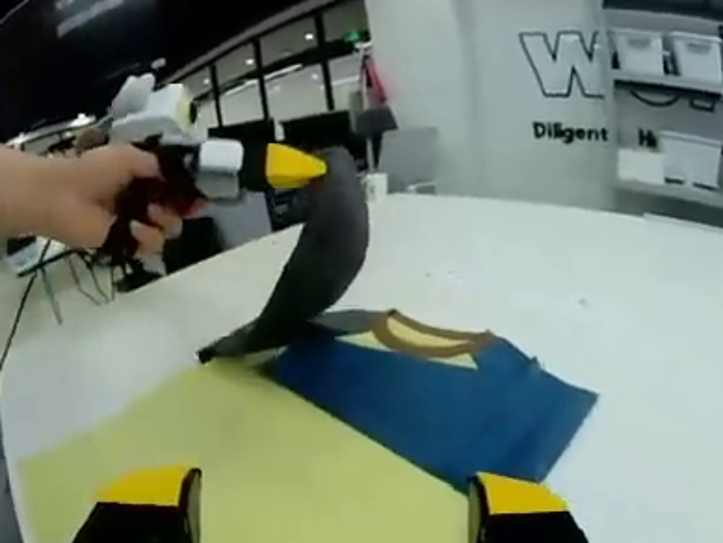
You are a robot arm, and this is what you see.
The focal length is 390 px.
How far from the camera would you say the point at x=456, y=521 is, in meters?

0.204

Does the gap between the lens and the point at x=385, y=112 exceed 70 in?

Yep.

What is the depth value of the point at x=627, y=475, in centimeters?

20.5

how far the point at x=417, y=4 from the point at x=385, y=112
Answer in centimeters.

85.2

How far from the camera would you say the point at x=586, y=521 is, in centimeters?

18.2

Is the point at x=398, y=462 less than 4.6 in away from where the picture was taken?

Nope.

